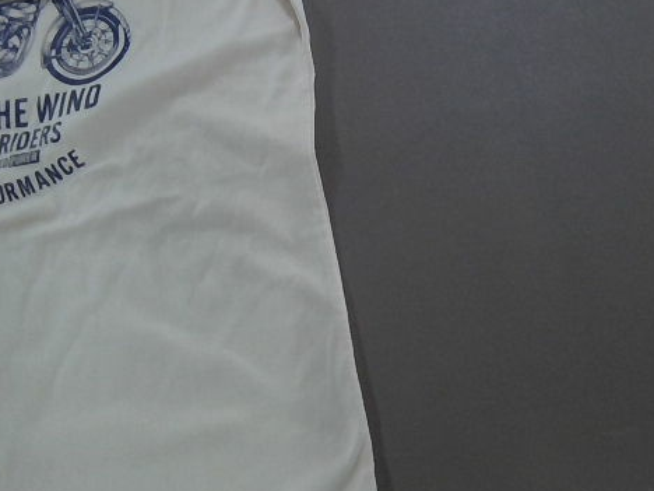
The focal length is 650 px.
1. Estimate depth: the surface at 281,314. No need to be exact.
31 centimetres.
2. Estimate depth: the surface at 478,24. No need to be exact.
33 centimetres.
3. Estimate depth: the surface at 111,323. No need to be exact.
32 centimetres.
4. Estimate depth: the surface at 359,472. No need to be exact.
29 centimetres.
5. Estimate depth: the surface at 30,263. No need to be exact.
34 centimetres.
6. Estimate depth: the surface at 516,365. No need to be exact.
29 centimetres.
